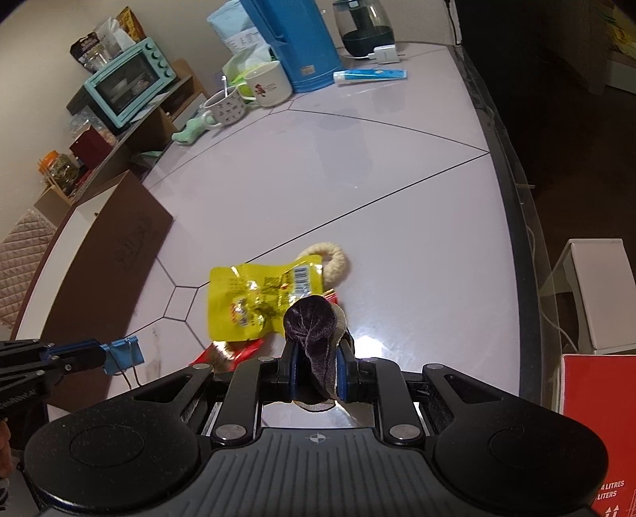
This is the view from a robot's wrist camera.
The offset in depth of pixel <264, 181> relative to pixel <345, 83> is -98mm.
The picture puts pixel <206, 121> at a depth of 540mm.
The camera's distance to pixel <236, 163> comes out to 469mm.
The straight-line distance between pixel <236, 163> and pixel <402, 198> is 303mm.
